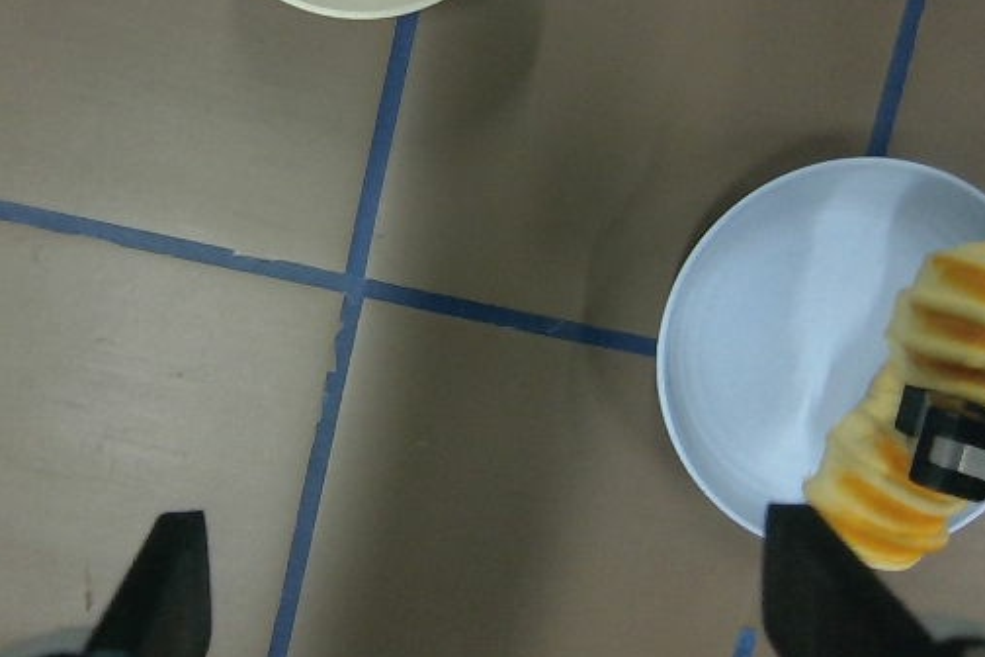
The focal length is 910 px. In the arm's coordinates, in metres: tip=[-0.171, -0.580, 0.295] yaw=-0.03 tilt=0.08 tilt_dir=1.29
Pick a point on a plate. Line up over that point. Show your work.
Plate: at (757, 352)
Where the gripper would land: (428, 291)
Error right in the image: about 0.167 m
Error up in the image: about -0.035 m
Image right, in the arm's axes = (cos(yaw), sin(yaw)) = (cos(-0.03), sin(-0.03)) = (1.000, -0.030)
Image up, in the arm's axes = (-sin(yaw), cos(yaw)) = (0.030, 1.000)
Move = error right * image right + error up * image up = 0.167 * (1.000, -0.030) + (-0.035) * (0.030, 1.000) = (0.166, -0.040) m
New position = tip + move = (-0.171, -0.580) + (0.166, -0.040) = (-0.005, -0.620) m
Length of the move = sqrt(0.166^2 + (-0.040)^2) = 0.171 m
Lined up before moving (within 0.02 m)? 0.171 >= 0.02, so no
